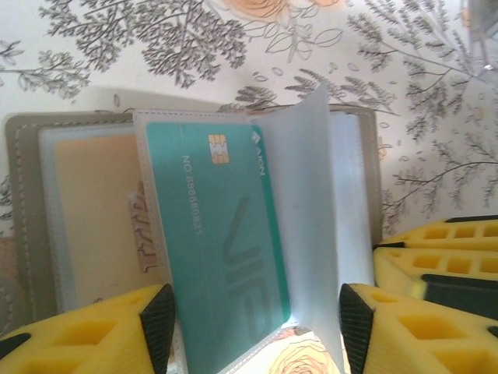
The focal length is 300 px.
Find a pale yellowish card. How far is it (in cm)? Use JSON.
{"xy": [99, 177], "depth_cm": 11.5}
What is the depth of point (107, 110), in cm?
11.8
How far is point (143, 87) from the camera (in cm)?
12.4
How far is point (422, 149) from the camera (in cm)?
18.2
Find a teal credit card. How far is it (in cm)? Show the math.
Position in the image: (210, 167)
Opposite edges: (201, 124), (243, 353)
Size in pixels = √((243 − 201)² + (353 − 124)²) = 233 px
Actual size ≈ 8.6 cm
Distance from the camera = focal length × actual size ÷ size in pixels = 300 × 8.6 ÷ 233 = 11.1 cm
